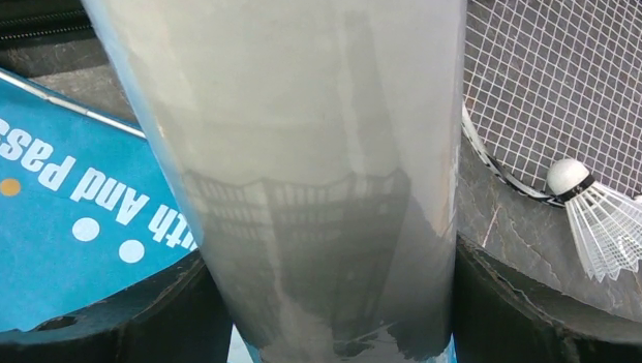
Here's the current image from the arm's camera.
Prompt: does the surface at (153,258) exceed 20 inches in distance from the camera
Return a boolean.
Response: false

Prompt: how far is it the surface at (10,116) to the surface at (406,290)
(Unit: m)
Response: about 0.219 meters

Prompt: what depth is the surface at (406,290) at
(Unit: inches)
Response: about 3.8 inches

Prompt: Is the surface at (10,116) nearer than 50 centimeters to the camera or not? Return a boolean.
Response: true

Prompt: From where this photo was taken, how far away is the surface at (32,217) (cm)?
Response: about 22.2 centimeters

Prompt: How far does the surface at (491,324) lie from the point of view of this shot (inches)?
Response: about 3.7 inches

